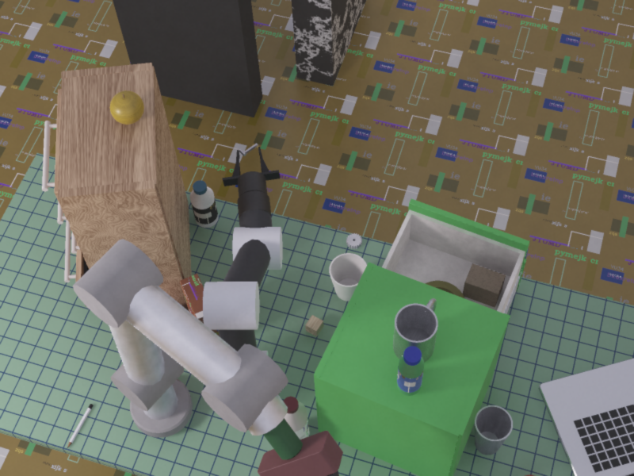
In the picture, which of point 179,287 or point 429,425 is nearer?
point 429,425

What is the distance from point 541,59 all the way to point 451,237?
5.063 ft

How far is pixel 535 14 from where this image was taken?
354.3 centimetres

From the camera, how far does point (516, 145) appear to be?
3.274 metres

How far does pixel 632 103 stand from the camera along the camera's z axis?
3.343 metres

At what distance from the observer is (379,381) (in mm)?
1871

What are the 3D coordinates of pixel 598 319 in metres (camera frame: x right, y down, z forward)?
(0.602, 0.174, 2.241)

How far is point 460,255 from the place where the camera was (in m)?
2.138

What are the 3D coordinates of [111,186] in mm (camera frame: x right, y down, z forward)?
(-366, -91, 1864)

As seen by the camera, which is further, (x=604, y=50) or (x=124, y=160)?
(x=604, y=50)

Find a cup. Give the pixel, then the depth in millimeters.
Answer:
[346,274], 2291 millimeters

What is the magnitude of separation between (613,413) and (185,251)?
3.109ft

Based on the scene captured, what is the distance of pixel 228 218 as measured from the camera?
2396 mm

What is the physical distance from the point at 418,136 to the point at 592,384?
133.1 cm

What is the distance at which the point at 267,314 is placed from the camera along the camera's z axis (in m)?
2.270

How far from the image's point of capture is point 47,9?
11.886ft

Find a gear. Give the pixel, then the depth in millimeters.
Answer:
(353, 241), 2342 millimeters

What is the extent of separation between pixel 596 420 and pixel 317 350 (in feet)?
1.928
